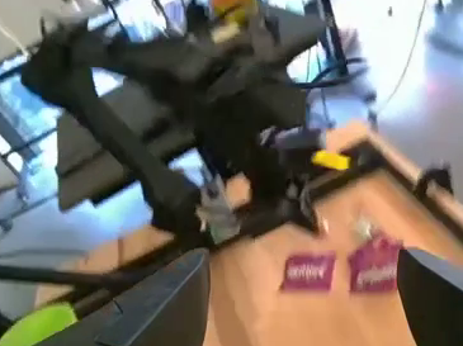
Prompt: If this image were displayed normally, would the purple packet at pixel x=308, y=268 show up on the left or right half?
Response: right

Prompt: After turning this image 90 degrees to the left, is the purple packet at pixel x=308, y=268 in the bottom or top half?
Response: top

